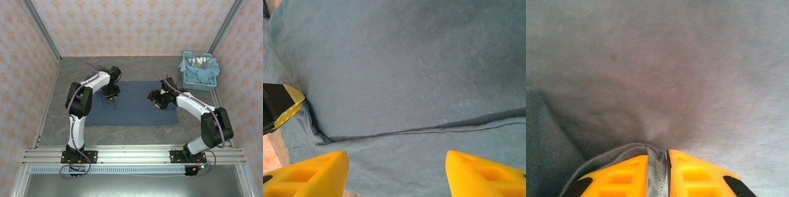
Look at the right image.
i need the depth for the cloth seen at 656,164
9.2 cm
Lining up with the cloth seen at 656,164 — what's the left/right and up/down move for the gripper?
Left by 0.0 cm; down by 0.2 cm
